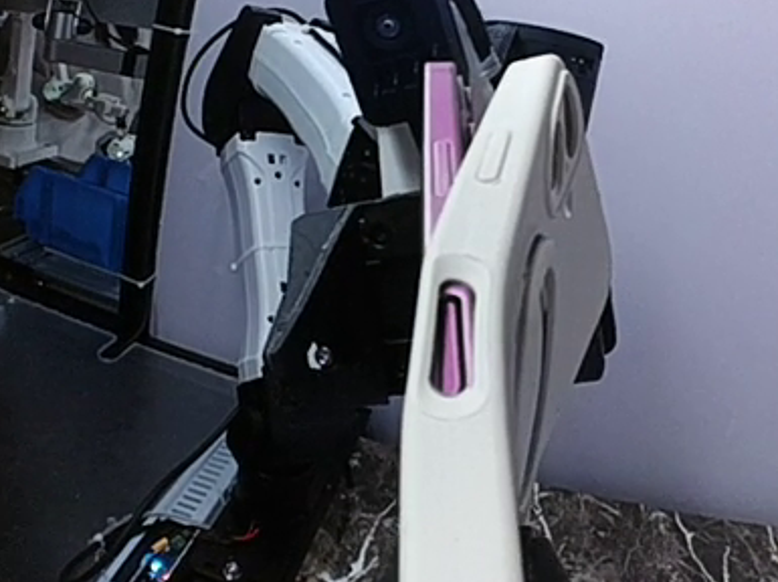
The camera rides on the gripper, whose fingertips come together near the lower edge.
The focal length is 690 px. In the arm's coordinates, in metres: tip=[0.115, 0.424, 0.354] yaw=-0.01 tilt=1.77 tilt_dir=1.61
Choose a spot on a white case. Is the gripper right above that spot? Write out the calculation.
White case: pixel (518, 235)
Where the gripper would land: (468, 567)
Offset right in the picture ≈ -0.005 m (measured in the arm's xy plane; from this camera angle, the point appears right of the landing spot)
Offset up in the picture ≈ 0.020 m
Picture right, in the arm's axes = (cos(yaw), sin(yaw)) = (cos(-0.01), sin(-0.01)) = (1.000, -0.010)
Picture up, in the arm's axes = (-sin(yaw), cos(yaw)) = (0.010, 1.000)
Move = offset right × picture right + offset up × picture up = -0.005 × (1.000, -0.010) + 0.020 × (0.010, 1.000) = (-0.005, 0.020) m
Target = tip + move = (0.115, 0.424) + (-0.005, 0.020) = (0.110, 0.444) m
Length of the move = √((-0.005)² + 0.020²) = 0.021 m
Lined up (within 0.02 m)? 0.021 ≥ 0.02, so no
